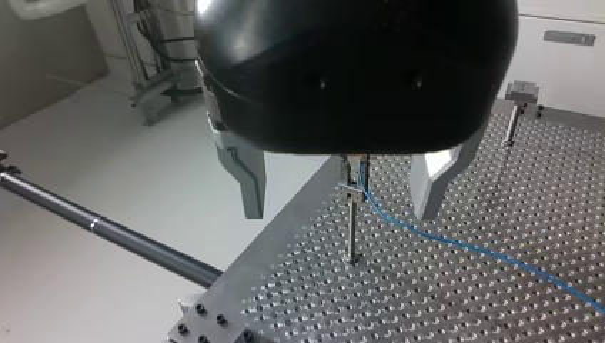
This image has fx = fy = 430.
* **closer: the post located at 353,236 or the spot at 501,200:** post located at 353,236
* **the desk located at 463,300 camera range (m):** 0.5
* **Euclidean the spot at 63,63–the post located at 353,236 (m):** 2.4
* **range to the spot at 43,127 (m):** 2.2
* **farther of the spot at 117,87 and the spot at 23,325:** spot at 117,87
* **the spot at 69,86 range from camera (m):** 2.5
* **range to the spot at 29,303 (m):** 1.4
